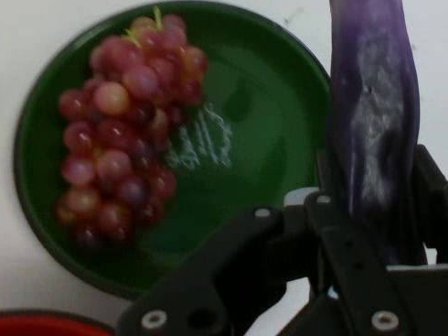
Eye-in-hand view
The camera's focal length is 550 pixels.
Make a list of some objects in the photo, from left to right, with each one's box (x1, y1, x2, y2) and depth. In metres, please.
- green plate: [14, 1, 329, 298], 0.411 m
- red grape bunch: [55, 7, 208, 250], 0.342 m

